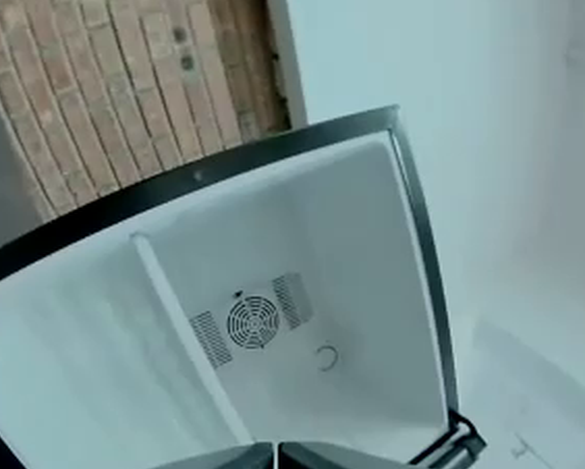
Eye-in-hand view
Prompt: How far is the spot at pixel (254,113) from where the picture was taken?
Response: Close to 82.4 centimeters.

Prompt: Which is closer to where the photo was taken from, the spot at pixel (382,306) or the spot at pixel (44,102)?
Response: Pretty sure it's the spot at pixel (382,306).

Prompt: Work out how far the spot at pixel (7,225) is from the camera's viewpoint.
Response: It's roughly 39.3 centimeters from the lens.

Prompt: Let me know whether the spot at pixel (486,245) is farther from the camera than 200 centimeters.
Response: No.

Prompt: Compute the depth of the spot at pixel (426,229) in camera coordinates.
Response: About 30.2 centimeters from the camera.

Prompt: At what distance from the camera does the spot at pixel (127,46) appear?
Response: The camera is 61.6 centimeters from the spot at pixel (127,46).

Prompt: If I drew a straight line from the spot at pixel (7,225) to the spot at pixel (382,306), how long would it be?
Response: That's roughly 57.4 centimeters.

